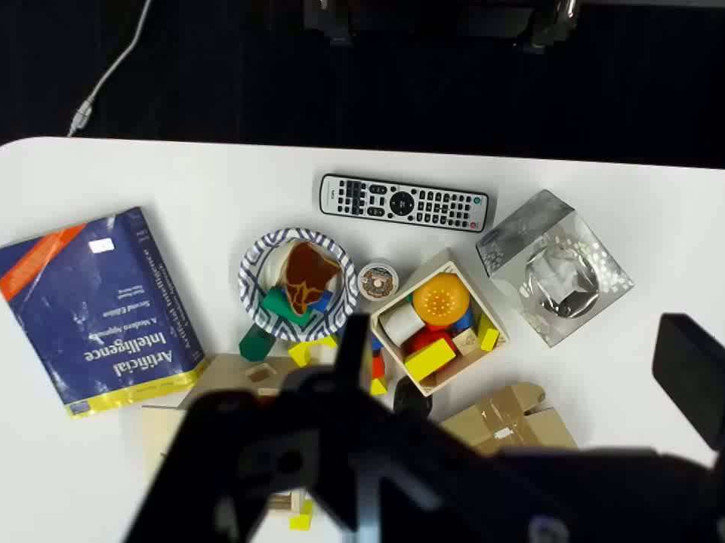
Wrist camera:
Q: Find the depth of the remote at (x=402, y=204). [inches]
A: 26.7 in
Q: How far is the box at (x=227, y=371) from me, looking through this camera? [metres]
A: 0.721 m
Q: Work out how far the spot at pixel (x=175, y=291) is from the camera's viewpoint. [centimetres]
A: 73.9 cm
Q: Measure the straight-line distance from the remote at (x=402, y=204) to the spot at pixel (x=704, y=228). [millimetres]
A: 380 mm
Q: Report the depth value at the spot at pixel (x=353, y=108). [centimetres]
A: 137.6 cm
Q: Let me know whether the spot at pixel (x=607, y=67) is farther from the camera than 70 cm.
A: yes
